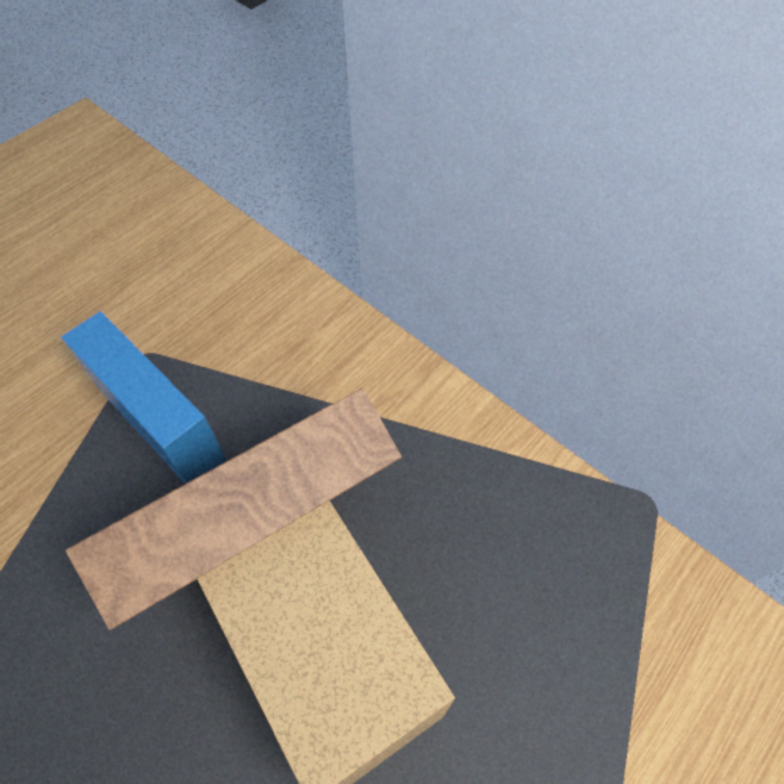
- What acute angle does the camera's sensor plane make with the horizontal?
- Approx. 31°.
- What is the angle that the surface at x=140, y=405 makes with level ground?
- Approx. 0°.
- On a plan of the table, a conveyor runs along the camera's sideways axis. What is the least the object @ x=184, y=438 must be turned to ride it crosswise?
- Approx. 45°.
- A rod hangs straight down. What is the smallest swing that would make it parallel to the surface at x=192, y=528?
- Approx. 64°.
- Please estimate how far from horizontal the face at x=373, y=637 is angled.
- Approx. 0°.
